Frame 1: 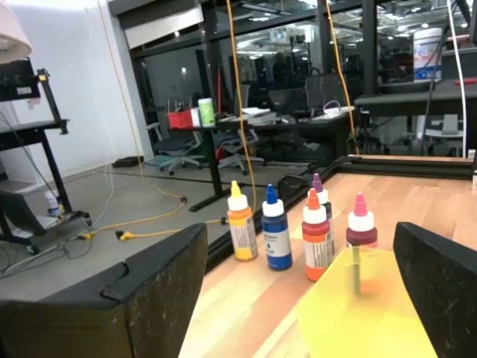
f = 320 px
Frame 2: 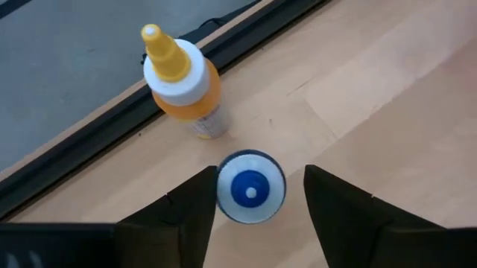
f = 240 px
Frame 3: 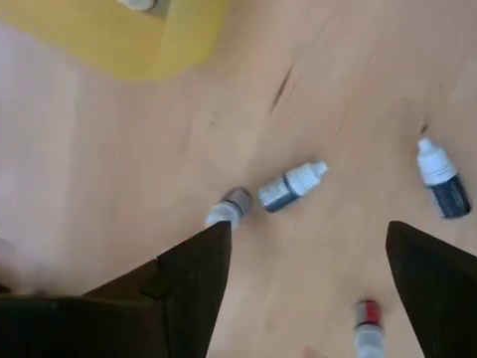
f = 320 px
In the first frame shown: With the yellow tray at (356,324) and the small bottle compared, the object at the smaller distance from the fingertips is the yellow tray.
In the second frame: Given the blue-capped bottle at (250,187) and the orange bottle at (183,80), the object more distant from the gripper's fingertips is the orange bottle.
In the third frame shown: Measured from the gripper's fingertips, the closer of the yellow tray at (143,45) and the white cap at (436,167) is the white cap.
